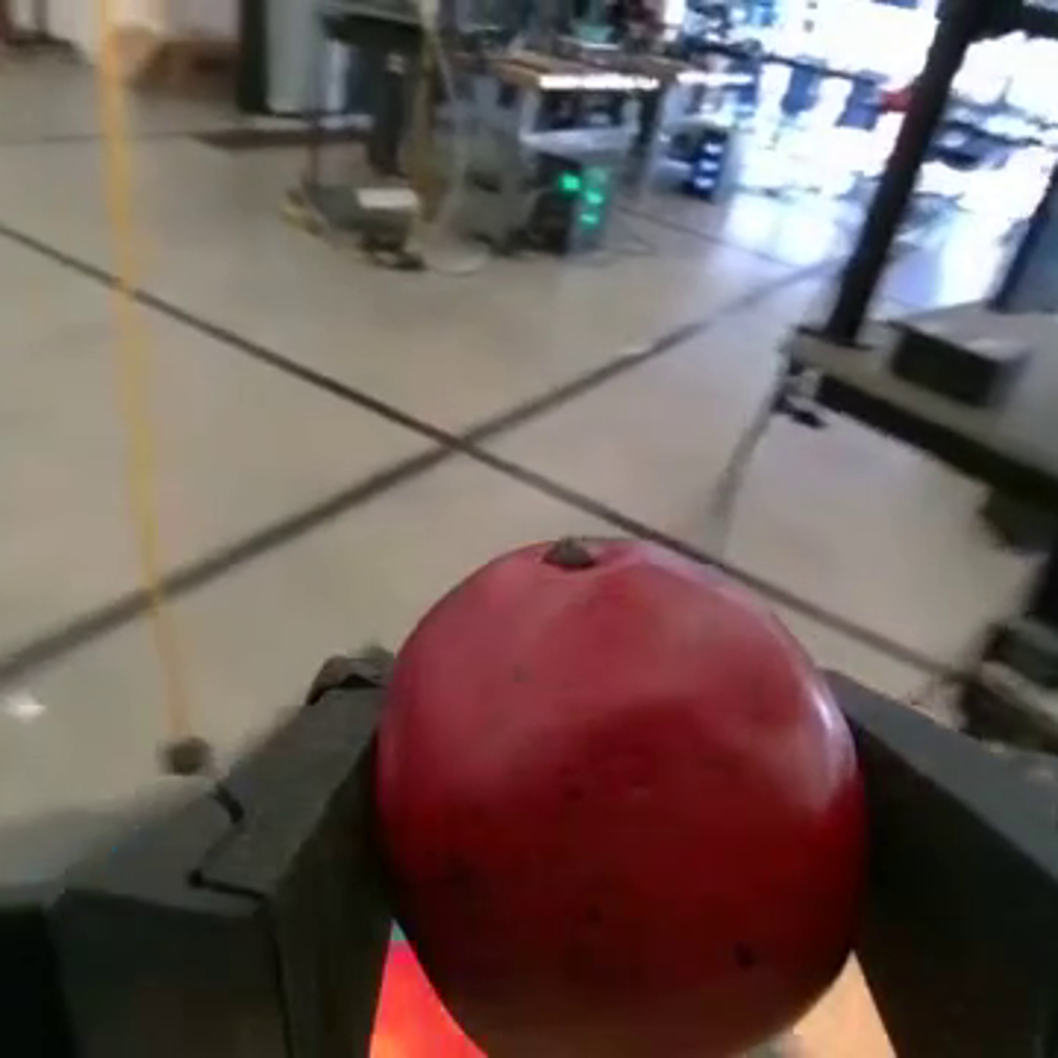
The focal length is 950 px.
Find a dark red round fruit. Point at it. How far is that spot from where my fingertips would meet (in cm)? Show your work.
Where the fingertips would meet: at (607, 705), depth ≈ 11.0 cm
Dark red round fruit: at (618, 794), depth ≈ 7.3 cm
Ahead = object depth - fingertip depth = 7.3 - 11.0 = -3.7 cm
Right of the fingertips ≈ -0.2 cm
Down from the fingertips ≈ 0.1 cm
Straight-line distance = √(ahead² + right² + down²) = √((-3.7)² + (-0.2)² + 0.1²) = 3.7 cm
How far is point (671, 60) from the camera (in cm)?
495.6
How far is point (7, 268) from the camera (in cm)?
321.7
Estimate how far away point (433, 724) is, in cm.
7.9
